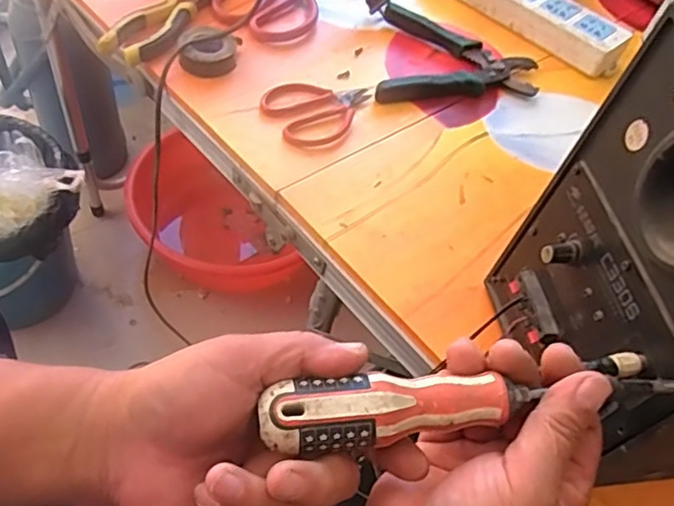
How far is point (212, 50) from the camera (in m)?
0.560
